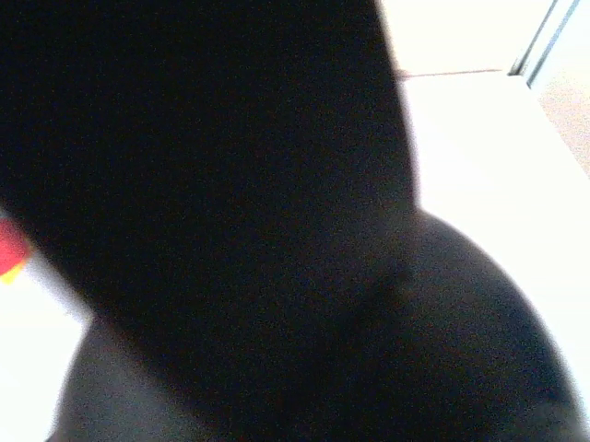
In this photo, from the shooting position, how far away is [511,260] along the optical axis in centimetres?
33.2

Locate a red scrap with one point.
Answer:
(7,247)

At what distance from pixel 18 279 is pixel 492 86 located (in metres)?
0.585

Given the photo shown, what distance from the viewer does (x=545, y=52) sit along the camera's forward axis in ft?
1.485

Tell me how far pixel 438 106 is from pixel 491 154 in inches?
3.67

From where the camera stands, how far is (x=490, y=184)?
1.252ft

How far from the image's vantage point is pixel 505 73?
48.9 cm

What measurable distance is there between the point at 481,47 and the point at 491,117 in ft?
0.349

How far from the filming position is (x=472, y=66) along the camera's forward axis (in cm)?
49.6

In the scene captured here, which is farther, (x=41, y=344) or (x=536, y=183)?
(x=536, y=183)

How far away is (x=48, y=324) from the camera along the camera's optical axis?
312 mm

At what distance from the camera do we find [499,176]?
388 mm

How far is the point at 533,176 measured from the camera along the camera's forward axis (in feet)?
1.267

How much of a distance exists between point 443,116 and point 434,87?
0.188 ft

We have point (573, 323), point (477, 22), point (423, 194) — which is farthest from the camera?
point (477, 22)

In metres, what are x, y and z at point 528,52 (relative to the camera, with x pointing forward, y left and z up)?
(0.468, -0.307, 0.220)

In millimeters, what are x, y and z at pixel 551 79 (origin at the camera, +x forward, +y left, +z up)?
(457, -330, 180)

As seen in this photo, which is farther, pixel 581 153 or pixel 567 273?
pixel 581 153
